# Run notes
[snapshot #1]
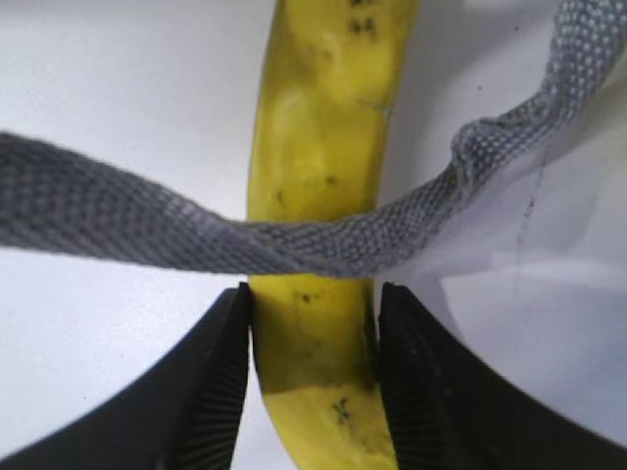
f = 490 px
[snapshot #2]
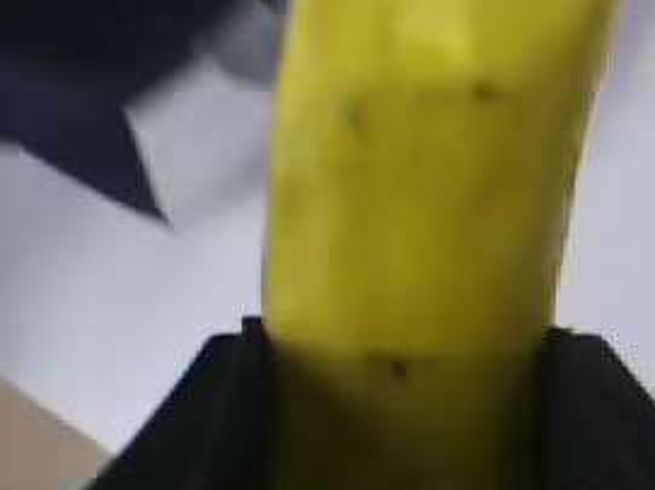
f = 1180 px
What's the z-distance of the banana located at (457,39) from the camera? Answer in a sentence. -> Along the camera's viewing axis, the banana located at (457,39) is 100 mm out.
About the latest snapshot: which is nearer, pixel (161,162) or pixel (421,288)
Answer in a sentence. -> Weighing pixel (161,162) against pixel (421,288) for camera distance, the nearer is pixel (421,288).
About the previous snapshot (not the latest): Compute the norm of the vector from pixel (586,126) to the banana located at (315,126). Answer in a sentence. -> distance from pixel (586,126) to the banana located at (315,126) is roughly 80 mm
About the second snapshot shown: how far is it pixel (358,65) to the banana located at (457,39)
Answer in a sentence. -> The banana located at (457,39) lies at a distance from pixel (358,65) of about 9 mm.
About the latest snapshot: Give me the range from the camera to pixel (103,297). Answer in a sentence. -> The estimated depth of pixel (103,297) from the camera is 438 mm.
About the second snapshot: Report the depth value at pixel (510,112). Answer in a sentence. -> The depth of pixel (510,112) is 102 mm.
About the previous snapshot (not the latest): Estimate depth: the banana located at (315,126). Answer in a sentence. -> The camera sees the banana located at (315,126) at a depth of 99 mm.
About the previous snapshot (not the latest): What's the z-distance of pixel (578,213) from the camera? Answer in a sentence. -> In camera coordinates, pixel (578,213) has a depth of 138 mm.
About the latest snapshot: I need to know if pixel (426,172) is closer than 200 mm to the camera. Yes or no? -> yes
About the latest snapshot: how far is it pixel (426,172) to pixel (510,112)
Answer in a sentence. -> The distance of pixel (426,172) from pixel (510,112) is about 9 mm.
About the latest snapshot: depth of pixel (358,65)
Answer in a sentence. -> The distance from the camera to pixel (358,65) is 103 mm.
